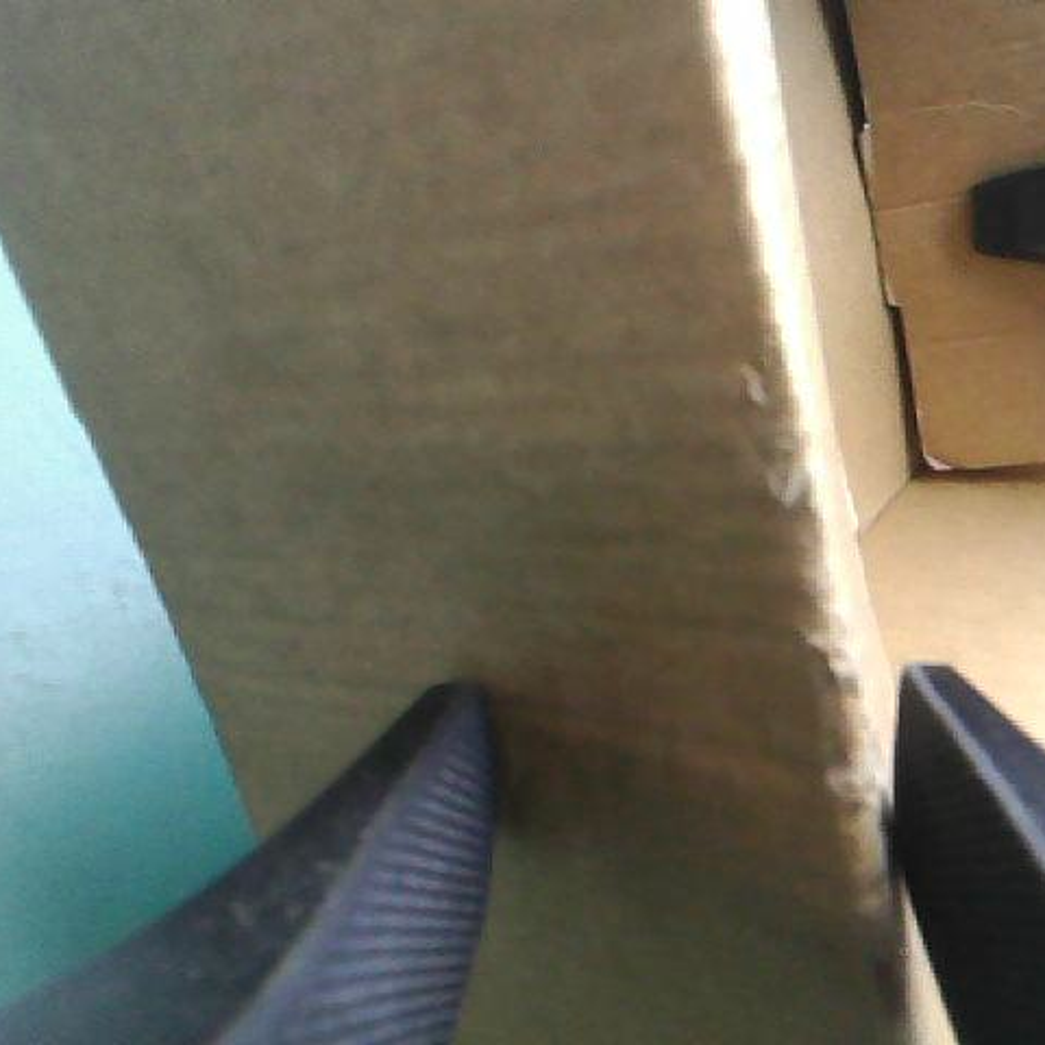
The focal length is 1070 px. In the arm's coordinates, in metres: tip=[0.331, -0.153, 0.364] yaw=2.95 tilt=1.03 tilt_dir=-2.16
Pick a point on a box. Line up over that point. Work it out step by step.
Box: pixel (466, 325)
Where the gripper would land: (693, 751)
Error right in the image ≈ -0.038 m
Error up in the image ≈ 0.028 m
Image right, in the arm's axes = (cos(yaw), sin(yaw)) = (cos(2.95), sin(2.95)) = (-0.982, 0.190)
Image up, in the arm's axes = (-sin(yaw), cos(yaw)) = (-0.190, -0.982)
Move = error right × image right + error up × image up = -0.038 × (-0.982, 0.190) + 0.028 × (-0.190, -0.982) = (0.032, -0.035) m
Target = tip + move = (0.331, -0.153) + (0.032, -0.035) = (0.363, -0.188) m
Distance to move = √(0.032² + (-0.035)²) = 0.047 m
Lined up before the move (within 0.02 m)? 0.047 ≥ 0.02, so no
